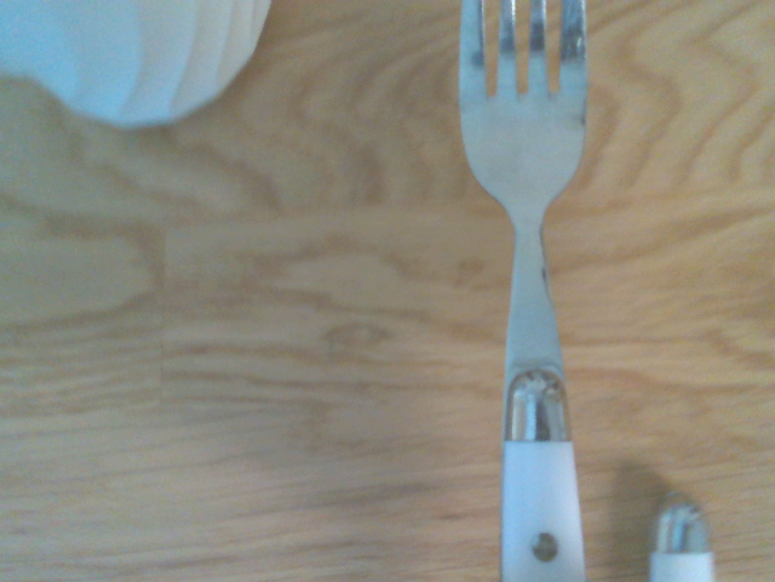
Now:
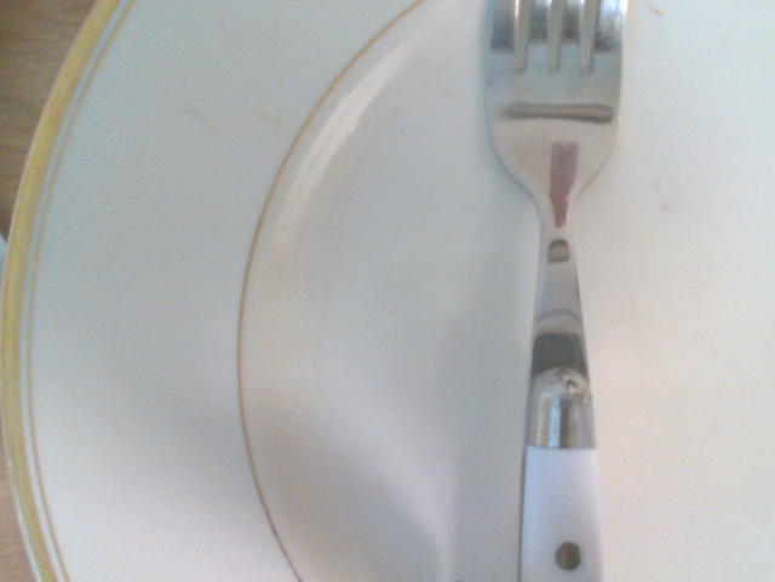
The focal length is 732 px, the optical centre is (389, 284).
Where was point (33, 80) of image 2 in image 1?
out of view
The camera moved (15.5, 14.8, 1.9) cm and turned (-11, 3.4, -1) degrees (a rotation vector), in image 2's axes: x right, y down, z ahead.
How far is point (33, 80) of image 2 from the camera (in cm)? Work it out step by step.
Match in image 1: out of view, so can't triangulate
Depth by eye ~ 16.8 cm
